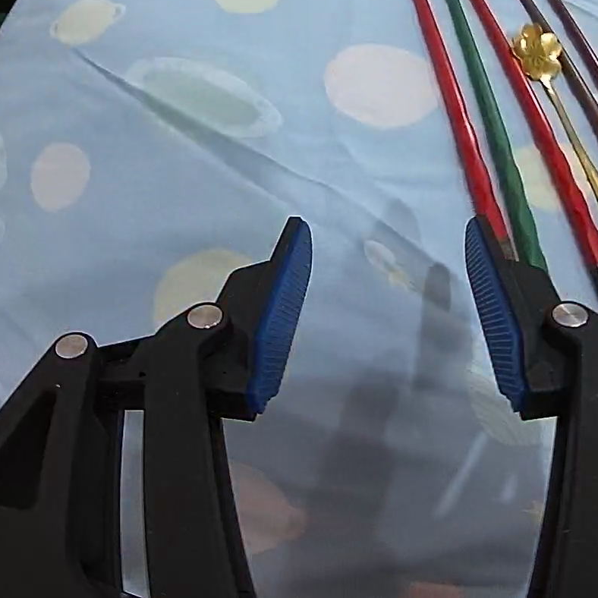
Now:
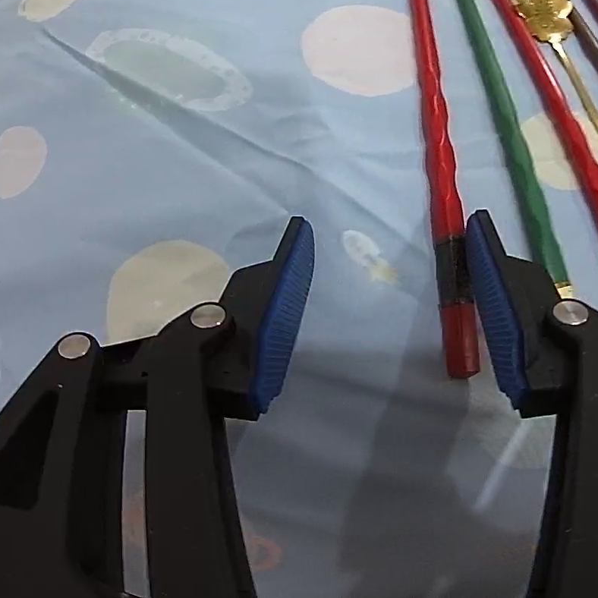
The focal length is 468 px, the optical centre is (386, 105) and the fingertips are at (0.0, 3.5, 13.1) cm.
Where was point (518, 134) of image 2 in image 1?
[511, 162]
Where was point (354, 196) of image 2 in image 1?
[374, 213]
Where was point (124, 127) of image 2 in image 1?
[164, 149]
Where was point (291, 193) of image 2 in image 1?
[320, 211]
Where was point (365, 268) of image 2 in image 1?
[384, 274]
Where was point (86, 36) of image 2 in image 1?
[123, 61]
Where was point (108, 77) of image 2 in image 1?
[147, 102]
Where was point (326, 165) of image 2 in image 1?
[349, 187]
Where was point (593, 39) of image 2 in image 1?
[579, 78]
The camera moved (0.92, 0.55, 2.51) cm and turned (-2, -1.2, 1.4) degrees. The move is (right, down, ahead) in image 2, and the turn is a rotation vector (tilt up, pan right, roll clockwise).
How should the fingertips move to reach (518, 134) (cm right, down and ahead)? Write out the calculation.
Same point in image 1: (511, 162)
Lens distortion: small
With the camera's turn undone = (511, 162) rotated by (2, 1.2, -1.4) degrees = (522, 143)
Shift in y = 143 - 134 = 9 px, too small to triangulate
Estimated depth ~ 15.3 cm
Right of the camera ~ 4.5 cm
Down from the camera ~ 1.0 cm
Offset = (right, down, depth) - fingertips = (4.5, 1.0, 15.3) - (0.0, 3.5, 13.1) = (4.5, -2.5, 2.2) cm
Would closing now pinch that exact spot? no
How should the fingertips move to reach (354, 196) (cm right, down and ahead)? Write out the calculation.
Same point in image 1: (374, 213)
Lens distortion: small
With the camera's turn undone = (374, 213) rotated by (2, 1.2, -1.4) degrees = (386, 196)
Shift in x = 386 - 354 = 32 px
Pixels from centre = 386 - 386 = 0 px
Depth = (focal length * move right - pixels from centre * move ahead) / shift = (468 * 0.92 - 0 * 2.51) / 32 = (430.56 - 0) / 32 = 430.56 / 32 = 13.5 cm
Right of the camera = (x - centre x) * depth / focal length = (354 - 386) * 13.5 / 468 = -0.9 cm
Down from the camera = (y - centre y) * depth / focal length = (196 - 105) * 13.5 / 468 = 2.6 cm
Offset = (right, down, depth) - fingertips = (-0.9, 2.6, 13.5) - (0.0, 3.5, 13.1) = (-0.9, -0.9, 0.4) cm
Would closing now pinch that exact spot? maybe
